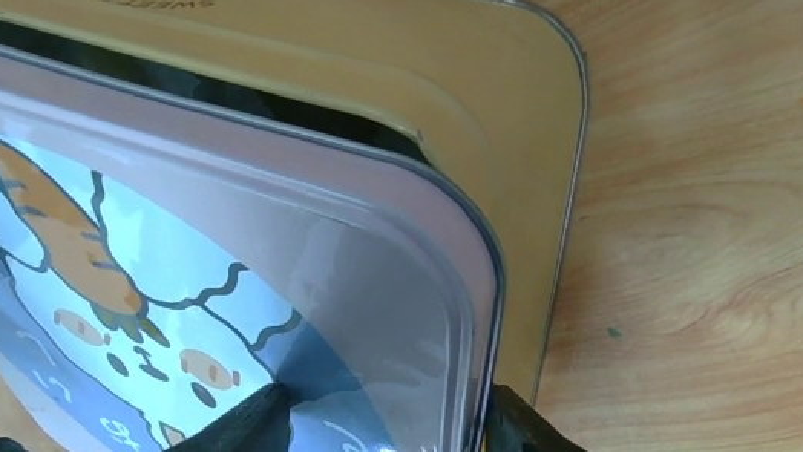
> Is the gold tin located at column 504, row 88 to the gripper's left or to its right?
Right
> what's the forward distance to the gold tin located at column 504, row 88 from the fingertips along the tool axis
Report lengths in metres. Roughly is fine.
0.03 meters
